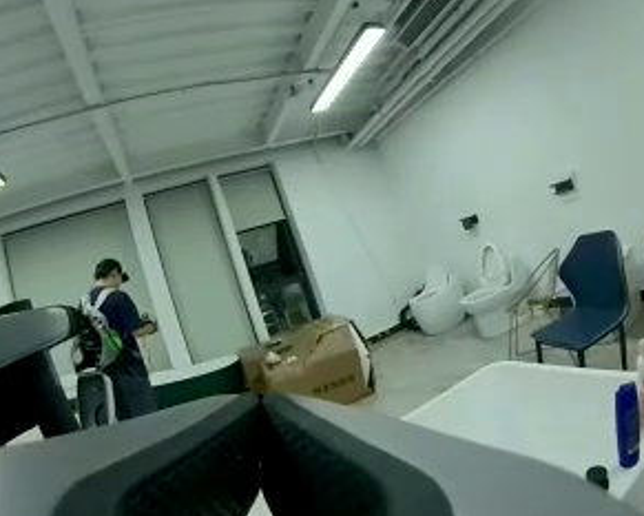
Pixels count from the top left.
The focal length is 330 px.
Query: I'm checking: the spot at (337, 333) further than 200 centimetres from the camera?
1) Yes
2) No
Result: 1
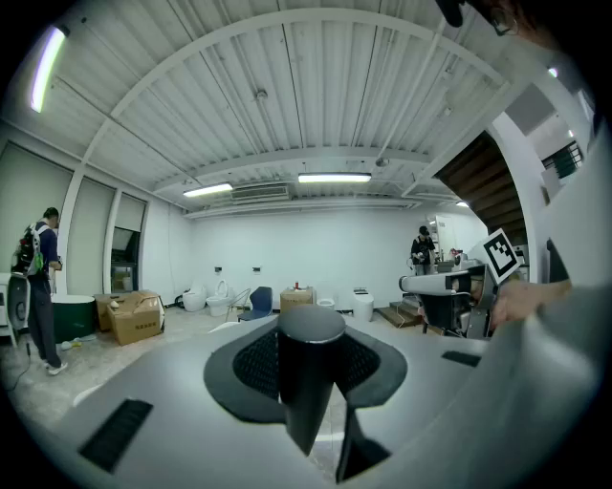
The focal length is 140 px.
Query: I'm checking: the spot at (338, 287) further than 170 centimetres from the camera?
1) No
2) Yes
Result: 2
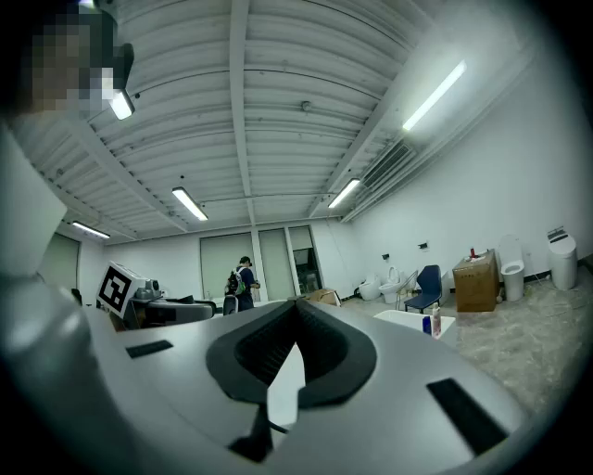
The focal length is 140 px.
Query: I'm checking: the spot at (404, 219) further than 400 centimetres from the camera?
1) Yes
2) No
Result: 2
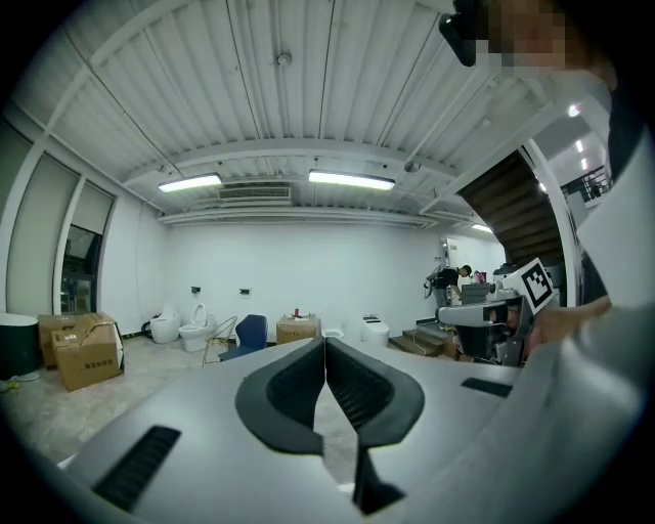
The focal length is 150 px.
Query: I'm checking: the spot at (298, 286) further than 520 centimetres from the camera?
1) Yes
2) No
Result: 2
